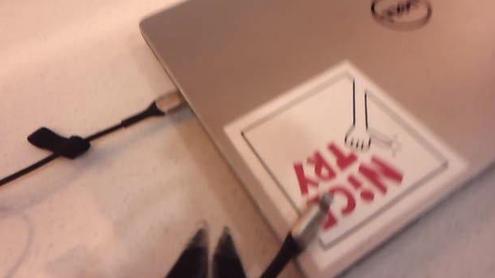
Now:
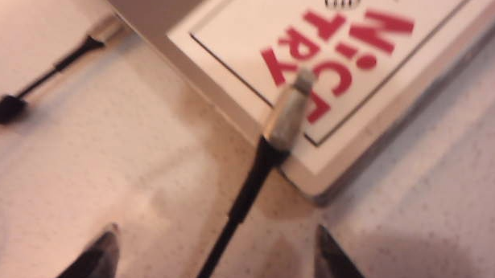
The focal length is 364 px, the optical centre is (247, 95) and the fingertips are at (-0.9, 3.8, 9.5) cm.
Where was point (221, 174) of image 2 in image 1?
[242, 247]
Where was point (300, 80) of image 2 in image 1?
[324, 201]
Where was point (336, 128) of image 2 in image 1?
[339, 239]
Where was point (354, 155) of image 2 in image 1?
[349, 262]
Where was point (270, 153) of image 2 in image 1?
[292, 248]
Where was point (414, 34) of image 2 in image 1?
[402, 184]
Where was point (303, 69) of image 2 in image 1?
[322, 187]
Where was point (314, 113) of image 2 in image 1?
[326, 224]
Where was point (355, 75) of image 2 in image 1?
[358, 203]
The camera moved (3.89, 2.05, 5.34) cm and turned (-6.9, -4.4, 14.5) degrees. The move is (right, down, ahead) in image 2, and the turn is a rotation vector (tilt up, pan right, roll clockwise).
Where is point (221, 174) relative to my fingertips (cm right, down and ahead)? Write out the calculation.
Same point in image 1: (242, 247)
Lens distortion: small
Without the rotation = (242, 247) rotated by (6.9, 4.4, -14.5) degrees = (301, 192)
Shift in x = 301 - 221 = 80 px
Pixels from centre = 301 - 247 = 54 px
Depth = (focal length * move right - pixels from centre * move ahead) / shift = (364 * 3.89 - 54 * 5.34) / 80 = (1415.96 - 288.36) / 80 = 1127.6 / 80 = 14.1 cm
Right of the camera = (x - centre x) * depth / focal length = (221 - 247) * 14.1 / 364 = -1.0 cm
Down from the camera = (y - centre y) * depth / focal length = (174 - 95) * 14.1 / 364 = 3.1 cm
From the fingertips = (right, down, depth) - fingertips = (-1.0, 3.1, 14.1) - (-0.9, 3.8, 9.5) = (-0.1, -0.7, 4.6) cm
Between the fingers? no
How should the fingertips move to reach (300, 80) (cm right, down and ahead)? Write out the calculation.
Same point in image 1: (324, 201)
Lens distortion: small
Without the rotation = (324, 201) rotated by (6.9, 4.4, -14.5) degrees = (370, 131)
Shift in x = 370 - 300 = 70 px
Pixels from centre = 370 - 247 = 123 px
Depth = (focal length * move right - pixels from centre * move ahead) / shift = (364 * 3.89 - 123 * 5.34) / 70 = (1415.96 - 656.82) / 70 = 759.14 / 70 = 10.8 cm
Right of the camera = (x - centre x) * depth / focal length = (300 - 247) * 10.8 / 364 = 1.6 cm
Down from the camera = (y - centre y) * depth / focal length = (80 - 95) * 10.8 / 364 = -0.4 cm
From the fingertips = (right, down, depth) - fingertips = (1.6, -0.4, 10.8) - (-0.9, 3.8, 9.5) = (2.5, -4.2, 1.3) cm
Between the fingers? no
